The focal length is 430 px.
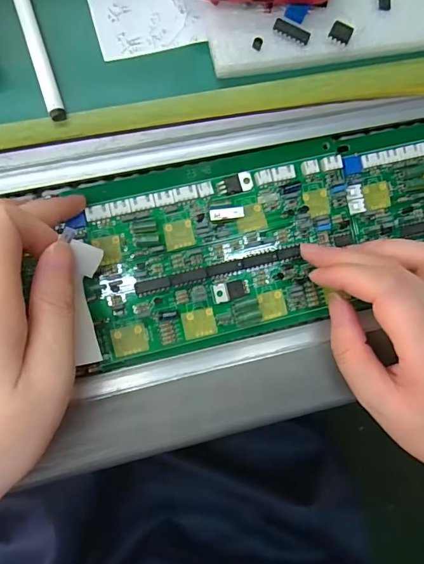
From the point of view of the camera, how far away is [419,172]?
25.0cm

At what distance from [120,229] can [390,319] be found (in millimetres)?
141

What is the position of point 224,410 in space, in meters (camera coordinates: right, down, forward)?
(0.007, 0.068, 0.228)

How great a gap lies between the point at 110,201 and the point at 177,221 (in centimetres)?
3.7

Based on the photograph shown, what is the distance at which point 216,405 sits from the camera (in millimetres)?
227

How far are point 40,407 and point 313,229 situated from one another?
164mm

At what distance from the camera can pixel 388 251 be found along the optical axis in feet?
0.700

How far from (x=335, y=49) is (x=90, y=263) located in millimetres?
167

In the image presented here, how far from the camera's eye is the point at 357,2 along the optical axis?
228 millimetres

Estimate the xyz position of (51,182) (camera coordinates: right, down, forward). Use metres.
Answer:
(-0.083, -0.052, 0.224)

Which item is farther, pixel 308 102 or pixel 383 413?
pixel 308 102

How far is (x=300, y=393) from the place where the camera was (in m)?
0.231

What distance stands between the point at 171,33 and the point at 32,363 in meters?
0.180

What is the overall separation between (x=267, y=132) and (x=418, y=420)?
0.534 ft

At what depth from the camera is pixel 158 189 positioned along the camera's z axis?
0.230m

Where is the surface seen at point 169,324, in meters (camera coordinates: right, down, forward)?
(-0.023, 0.023, 0.234)

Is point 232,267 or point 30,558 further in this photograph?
point 30,558

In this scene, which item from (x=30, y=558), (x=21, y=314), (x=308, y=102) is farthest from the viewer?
(x=30, y=558)

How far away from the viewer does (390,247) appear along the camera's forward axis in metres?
0.214

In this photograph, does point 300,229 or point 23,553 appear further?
point 23,553

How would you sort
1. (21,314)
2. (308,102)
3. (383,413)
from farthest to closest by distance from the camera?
(308,102), (383,413), (21,314)

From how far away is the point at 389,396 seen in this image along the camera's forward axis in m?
0.205

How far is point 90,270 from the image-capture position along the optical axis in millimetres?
196
